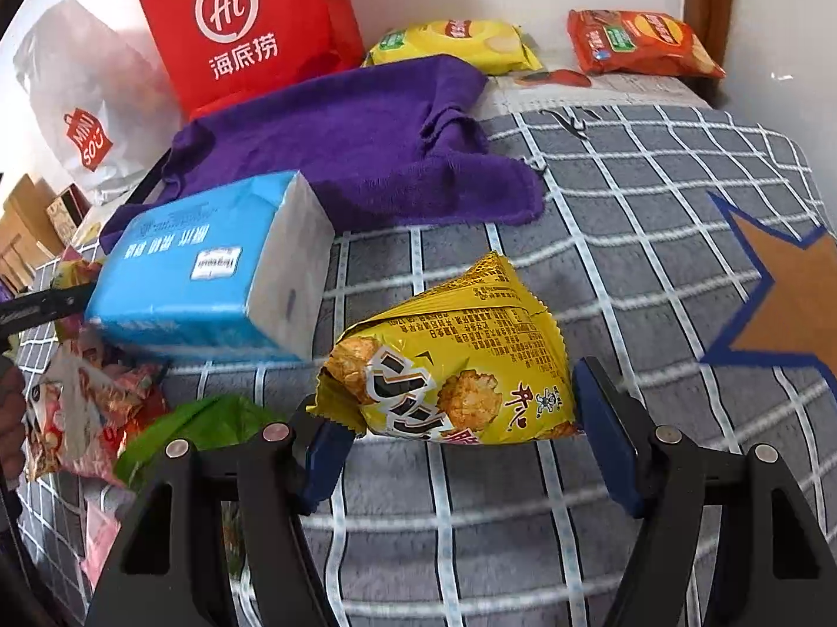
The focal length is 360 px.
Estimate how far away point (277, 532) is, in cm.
4.2
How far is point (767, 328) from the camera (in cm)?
13.6
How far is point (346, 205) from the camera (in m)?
0.190
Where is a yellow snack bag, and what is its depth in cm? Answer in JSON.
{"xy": [460, 368], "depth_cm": 8.4}
